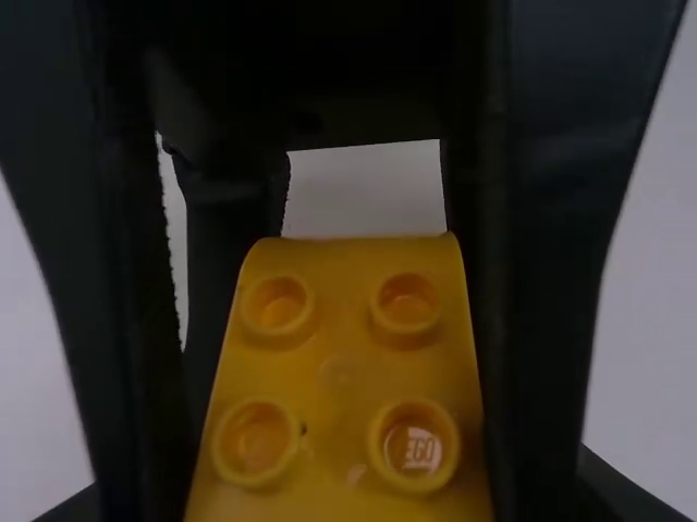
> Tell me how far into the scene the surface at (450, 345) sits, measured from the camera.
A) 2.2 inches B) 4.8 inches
A
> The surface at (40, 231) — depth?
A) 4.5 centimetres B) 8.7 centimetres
A
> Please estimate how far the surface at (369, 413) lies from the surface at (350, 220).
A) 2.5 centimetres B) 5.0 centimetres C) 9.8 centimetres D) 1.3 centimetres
C
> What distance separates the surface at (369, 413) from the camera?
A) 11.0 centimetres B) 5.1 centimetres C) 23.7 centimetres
B
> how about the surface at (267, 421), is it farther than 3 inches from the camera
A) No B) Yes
A
